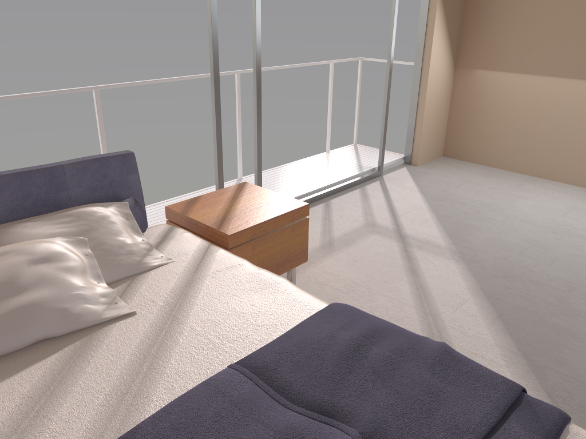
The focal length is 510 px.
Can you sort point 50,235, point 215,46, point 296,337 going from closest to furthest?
1. point 296,337
2. point 50,235
3. point 215,46

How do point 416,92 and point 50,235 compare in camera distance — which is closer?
point 50,235

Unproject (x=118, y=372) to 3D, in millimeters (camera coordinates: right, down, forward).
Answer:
(-553, 488, 1610)

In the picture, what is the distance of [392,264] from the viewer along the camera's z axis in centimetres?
351

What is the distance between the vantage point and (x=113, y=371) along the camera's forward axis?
5.31 ft

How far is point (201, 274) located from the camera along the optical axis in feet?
7.21

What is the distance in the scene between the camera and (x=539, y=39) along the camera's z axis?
16.3 feet

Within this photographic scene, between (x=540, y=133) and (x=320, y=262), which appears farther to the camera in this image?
(x=540, y=133)

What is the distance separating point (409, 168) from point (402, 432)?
444 centimetres

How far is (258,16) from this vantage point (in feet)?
11.6

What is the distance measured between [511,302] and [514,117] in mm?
2916

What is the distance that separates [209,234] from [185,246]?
27 cm

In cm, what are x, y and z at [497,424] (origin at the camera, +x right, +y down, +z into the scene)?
(57, 58, 143)

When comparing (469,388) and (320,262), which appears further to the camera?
(320,262)

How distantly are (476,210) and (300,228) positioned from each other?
2.14 meters

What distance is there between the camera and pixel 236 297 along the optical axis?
2032 millimetres

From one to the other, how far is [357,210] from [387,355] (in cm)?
281

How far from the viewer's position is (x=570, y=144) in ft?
16.5

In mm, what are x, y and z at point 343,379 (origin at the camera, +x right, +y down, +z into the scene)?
(153, 490, 1554)

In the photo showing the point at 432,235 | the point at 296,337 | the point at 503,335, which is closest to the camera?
the point at 296,337

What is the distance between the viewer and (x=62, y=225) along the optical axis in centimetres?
215

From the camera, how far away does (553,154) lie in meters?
5.17

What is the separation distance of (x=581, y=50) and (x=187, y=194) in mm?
3883
